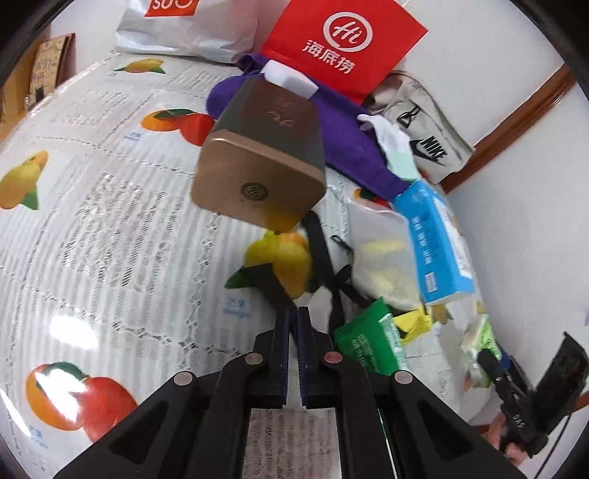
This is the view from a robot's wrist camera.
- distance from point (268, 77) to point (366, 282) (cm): 28.8
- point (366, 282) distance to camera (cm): 16.7
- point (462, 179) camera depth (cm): 61.1
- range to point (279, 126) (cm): 13.3
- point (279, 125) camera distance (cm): 13.3
